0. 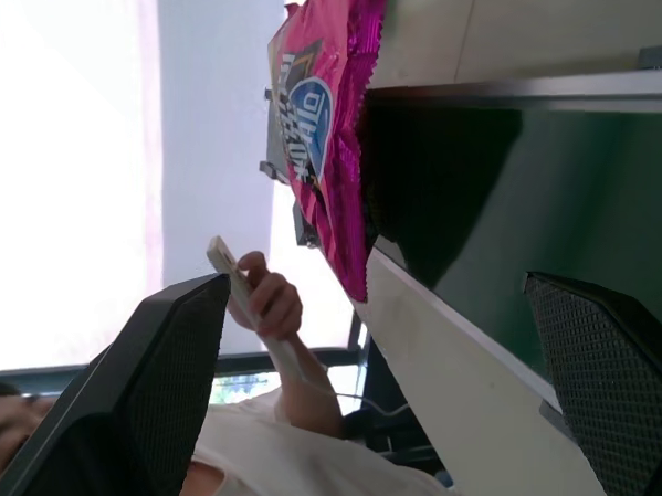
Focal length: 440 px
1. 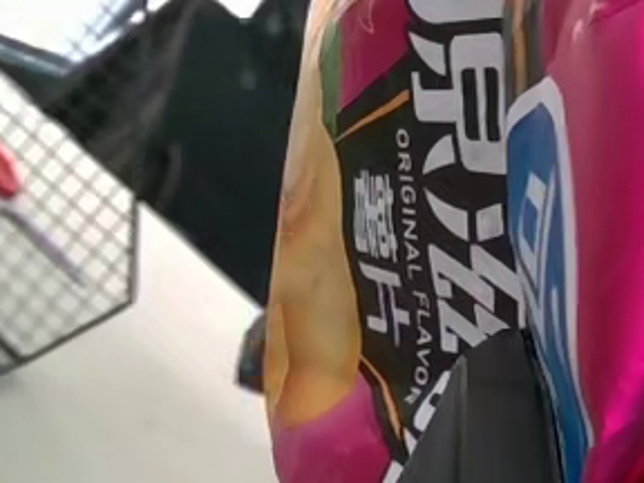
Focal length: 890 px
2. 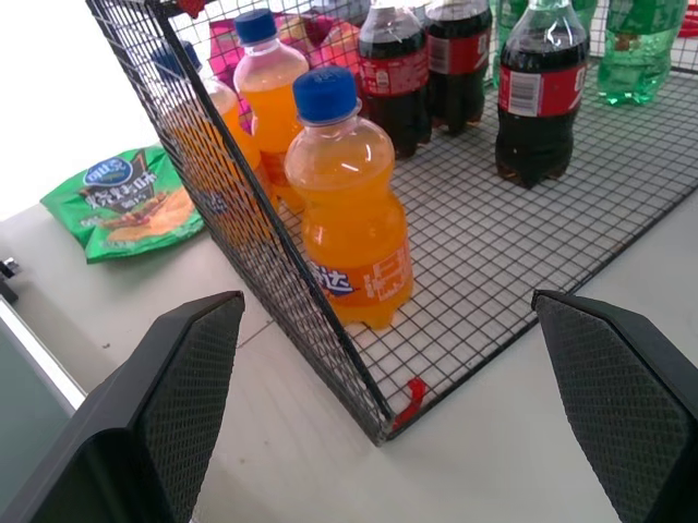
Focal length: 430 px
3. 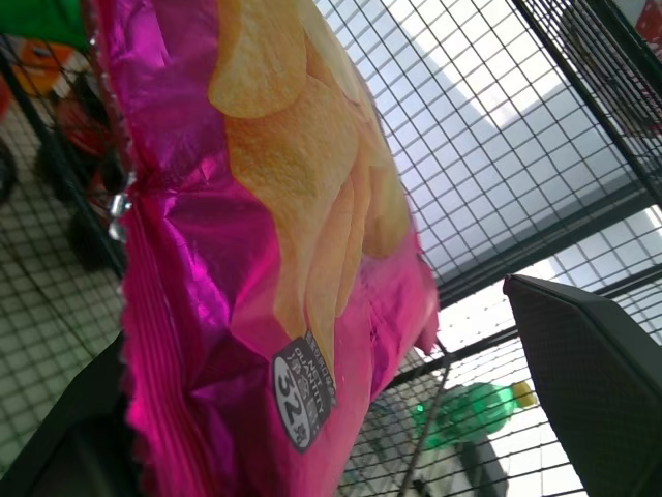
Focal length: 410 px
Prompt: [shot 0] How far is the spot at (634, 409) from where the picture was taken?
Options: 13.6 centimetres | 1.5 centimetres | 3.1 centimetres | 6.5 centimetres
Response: 6.5 centimetres

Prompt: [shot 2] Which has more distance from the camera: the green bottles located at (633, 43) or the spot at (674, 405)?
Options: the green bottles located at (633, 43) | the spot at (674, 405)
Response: the green bottles located at (633, 43)

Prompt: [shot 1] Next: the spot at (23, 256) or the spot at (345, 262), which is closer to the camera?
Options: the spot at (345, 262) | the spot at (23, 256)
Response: the spot at (345, 262)

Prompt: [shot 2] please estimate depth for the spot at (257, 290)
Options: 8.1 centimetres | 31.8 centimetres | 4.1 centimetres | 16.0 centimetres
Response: 31.8 centimetres

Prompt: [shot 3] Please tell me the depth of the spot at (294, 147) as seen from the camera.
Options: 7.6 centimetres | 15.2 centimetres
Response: 7.6 centimetres

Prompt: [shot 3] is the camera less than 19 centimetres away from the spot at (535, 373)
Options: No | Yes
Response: Yes

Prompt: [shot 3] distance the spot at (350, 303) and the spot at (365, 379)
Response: 1.9 centimetres

